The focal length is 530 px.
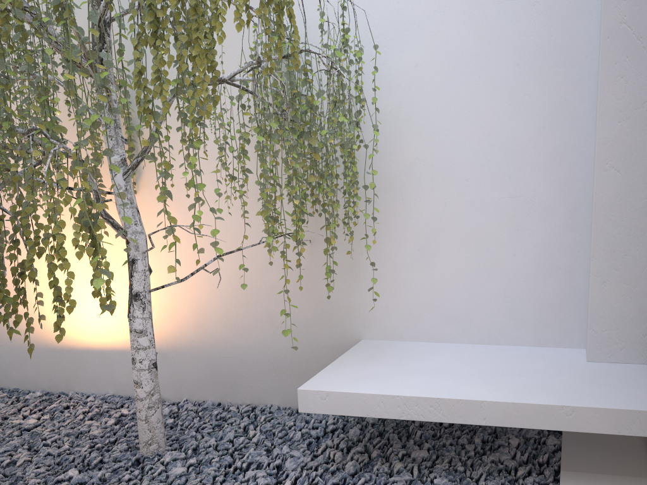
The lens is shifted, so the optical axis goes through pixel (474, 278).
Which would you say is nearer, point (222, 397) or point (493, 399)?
point (493, 399)

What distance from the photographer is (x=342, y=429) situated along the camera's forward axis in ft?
8.99

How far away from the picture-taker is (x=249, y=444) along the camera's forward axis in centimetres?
255

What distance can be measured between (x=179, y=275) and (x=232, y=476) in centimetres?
126

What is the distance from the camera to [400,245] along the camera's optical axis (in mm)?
2690

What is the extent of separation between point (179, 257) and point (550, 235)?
2.03 metres

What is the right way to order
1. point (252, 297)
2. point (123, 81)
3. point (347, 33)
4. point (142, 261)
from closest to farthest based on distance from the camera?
point (123, 81) < point (347, 33) < point (142, 261) < point (252, 297)

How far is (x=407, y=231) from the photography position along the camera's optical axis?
2670 millimetres

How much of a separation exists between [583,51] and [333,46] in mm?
1080

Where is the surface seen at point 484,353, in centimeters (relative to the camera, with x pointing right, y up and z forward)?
(6, -36, 256)

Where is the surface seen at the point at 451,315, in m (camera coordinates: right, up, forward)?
(-0.11, -0.19, 2.71)

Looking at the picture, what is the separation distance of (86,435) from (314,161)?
185cm

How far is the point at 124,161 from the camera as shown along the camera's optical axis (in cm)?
228

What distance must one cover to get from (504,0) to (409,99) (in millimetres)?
612

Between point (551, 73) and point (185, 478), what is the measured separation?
7.81ft

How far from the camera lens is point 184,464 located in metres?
2.41

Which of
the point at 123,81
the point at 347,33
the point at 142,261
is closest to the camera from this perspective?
the point at 123,81

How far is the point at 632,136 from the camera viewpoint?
2221mm

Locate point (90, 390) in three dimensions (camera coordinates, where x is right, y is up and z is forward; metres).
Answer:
(-2.30, -0.68, 3.22)

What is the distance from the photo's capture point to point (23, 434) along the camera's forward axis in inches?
106

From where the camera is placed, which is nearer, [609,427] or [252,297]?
[609,427]

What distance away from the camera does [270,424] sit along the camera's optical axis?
278 cm

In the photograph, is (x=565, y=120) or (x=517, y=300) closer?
(x=565, y=120)
